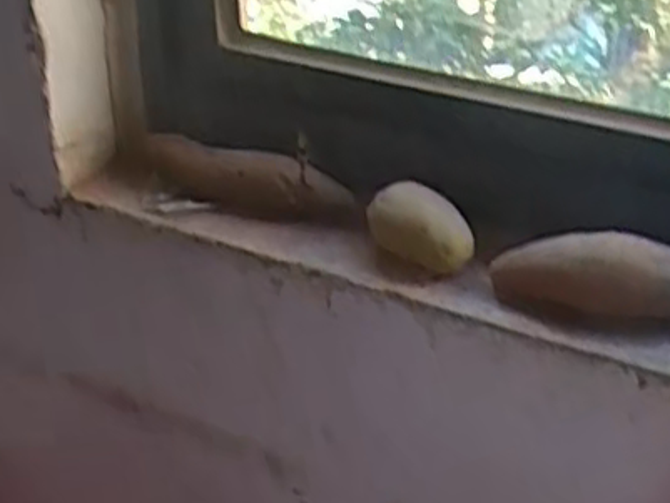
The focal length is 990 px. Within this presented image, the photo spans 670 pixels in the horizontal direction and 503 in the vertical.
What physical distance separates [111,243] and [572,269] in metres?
0.341

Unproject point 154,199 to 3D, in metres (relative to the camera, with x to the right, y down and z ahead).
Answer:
(-0.123, -0.036, 0.696)

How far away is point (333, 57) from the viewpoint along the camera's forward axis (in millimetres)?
660

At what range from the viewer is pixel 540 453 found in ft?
1.967

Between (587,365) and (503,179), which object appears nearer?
(587,365)

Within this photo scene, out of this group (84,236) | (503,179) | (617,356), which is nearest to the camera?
(617,356)

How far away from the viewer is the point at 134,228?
0.696m

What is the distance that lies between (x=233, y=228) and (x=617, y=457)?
288mm

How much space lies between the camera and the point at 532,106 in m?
0.593

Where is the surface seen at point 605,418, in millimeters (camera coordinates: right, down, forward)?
(154, 95, 556)

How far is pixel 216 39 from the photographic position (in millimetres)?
669

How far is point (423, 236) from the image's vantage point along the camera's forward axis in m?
0.604

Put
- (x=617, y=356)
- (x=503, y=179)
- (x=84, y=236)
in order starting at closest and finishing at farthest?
(x=617, y=356), (x=503, y=179), (x=84, y=236)

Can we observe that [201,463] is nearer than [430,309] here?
No

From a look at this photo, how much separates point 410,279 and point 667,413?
17.2cm

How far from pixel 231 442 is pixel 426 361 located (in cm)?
20.7

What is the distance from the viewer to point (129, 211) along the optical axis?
2.268 feet

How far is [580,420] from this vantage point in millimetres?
566

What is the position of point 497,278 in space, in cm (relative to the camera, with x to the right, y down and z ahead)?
(9.6, 1.6, 58.6)

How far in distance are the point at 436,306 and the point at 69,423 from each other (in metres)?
0.424

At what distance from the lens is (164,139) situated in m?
0.695

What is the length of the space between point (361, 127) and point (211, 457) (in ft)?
0.926

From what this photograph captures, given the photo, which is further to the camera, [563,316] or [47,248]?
[47,248]
